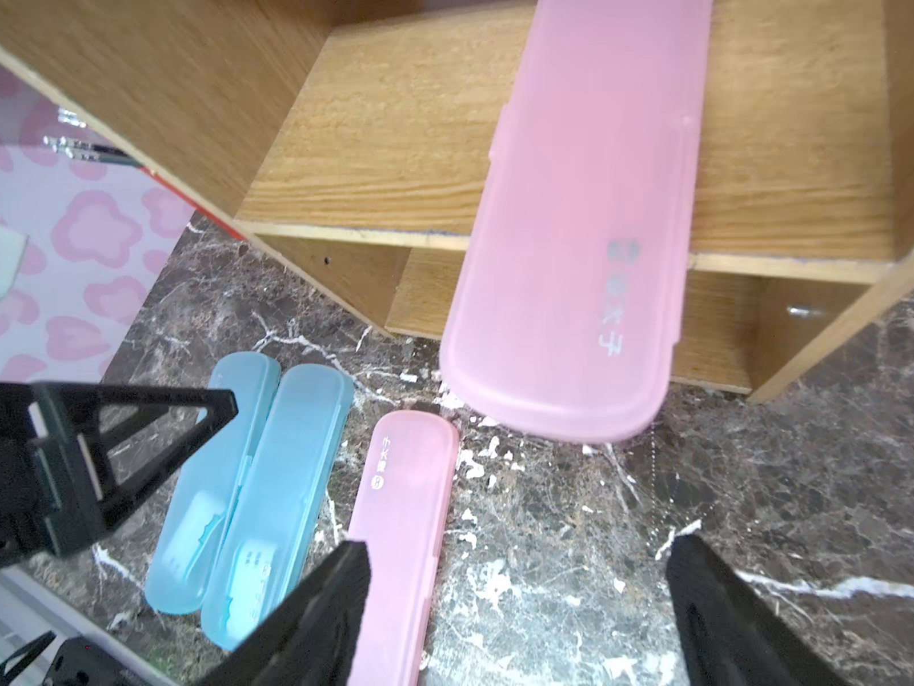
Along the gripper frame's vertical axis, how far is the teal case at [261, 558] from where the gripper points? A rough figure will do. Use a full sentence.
The up/down move of the end effector in its own frame that lines it up with the teal case at [261, 558] is 20 centimeters down.
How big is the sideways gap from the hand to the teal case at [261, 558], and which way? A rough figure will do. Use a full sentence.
The sideways correction needed to align the end effector with the teal case at [261, 558] is 21 centimeters to the left.
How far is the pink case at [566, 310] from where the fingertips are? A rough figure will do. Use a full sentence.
The distance separating the pink case at [566, 310] from the fingertips is 7 centimeters.
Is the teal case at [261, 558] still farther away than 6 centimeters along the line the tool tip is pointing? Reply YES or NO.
YES
